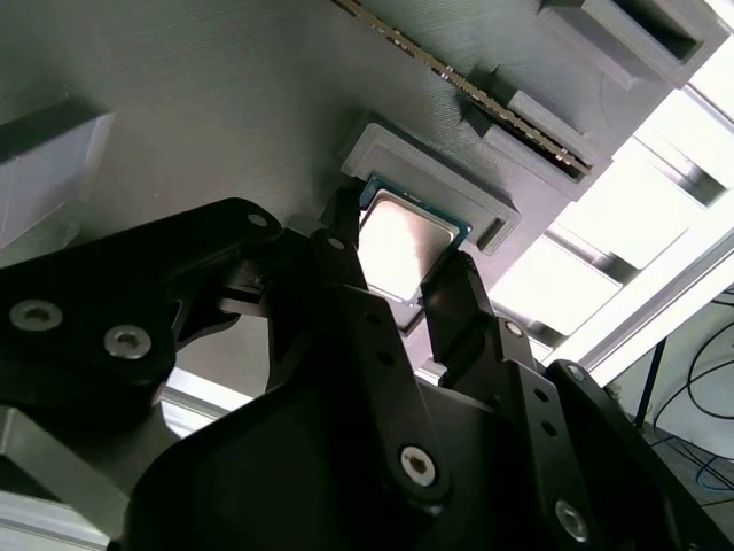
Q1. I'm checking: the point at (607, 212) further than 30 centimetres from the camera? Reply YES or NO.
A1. NO

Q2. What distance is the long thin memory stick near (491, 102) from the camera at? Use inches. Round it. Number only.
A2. 4

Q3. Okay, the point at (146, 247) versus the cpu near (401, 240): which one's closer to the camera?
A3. point at (146, 247)

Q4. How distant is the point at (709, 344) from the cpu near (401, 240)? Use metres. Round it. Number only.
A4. 1.30

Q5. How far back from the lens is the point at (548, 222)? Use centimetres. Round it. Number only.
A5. 16

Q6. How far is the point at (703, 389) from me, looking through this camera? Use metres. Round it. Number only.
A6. 1.21

